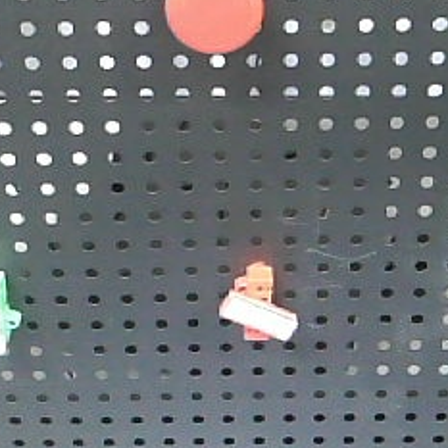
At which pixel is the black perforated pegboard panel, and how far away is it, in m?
(104, 93), 0.410 m
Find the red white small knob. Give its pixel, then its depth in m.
(250, 304), 0.446 m
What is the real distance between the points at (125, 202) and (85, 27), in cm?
8.7
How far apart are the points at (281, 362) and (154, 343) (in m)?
0.065
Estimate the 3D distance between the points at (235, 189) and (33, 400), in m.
0.165
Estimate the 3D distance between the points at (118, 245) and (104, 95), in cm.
7.7
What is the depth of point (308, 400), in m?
0.492
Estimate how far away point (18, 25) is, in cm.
39.5
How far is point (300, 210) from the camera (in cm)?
43.9
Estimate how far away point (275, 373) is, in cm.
48.3
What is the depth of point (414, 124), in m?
0.420
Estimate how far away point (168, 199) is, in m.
0.435
